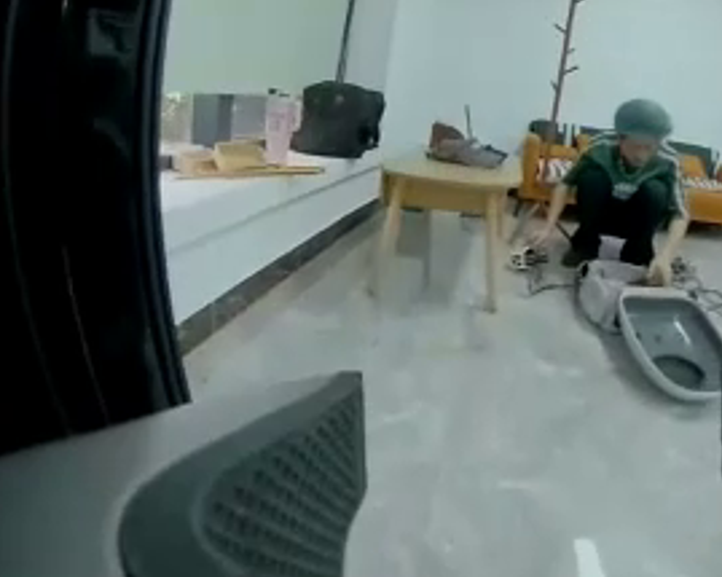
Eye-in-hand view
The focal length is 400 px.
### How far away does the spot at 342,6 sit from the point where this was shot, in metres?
1.8 meters

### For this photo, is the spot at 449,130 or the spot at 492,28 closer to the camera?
The spot at 449,130

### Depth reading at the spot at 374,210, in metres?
2.4 meters

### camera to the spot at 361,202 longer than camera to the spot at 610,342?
Yes

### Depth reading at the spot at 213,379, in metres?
1.1 meters

